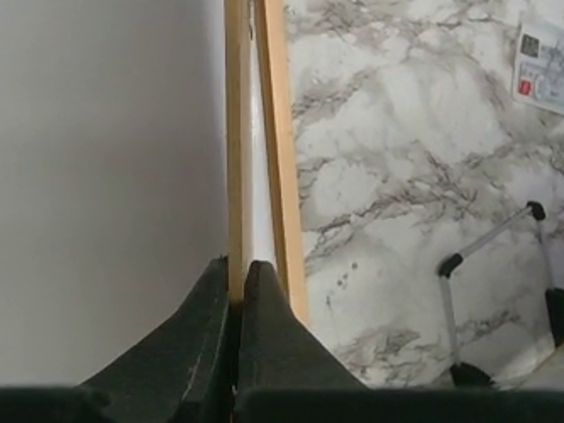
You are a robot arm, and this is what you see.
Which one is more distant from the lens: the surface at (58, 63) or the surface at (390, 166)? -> The surface at (390, 166)
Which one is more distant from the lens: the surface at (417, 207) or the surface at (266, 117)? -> The surface at (417, 207)
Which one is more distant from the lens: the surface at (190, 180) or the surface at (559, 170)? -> The surface at (559, 170)
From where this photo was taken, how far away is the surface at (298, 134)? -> 47.5 cm
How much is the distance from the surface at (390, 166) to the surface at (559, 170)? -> 24.3 cm
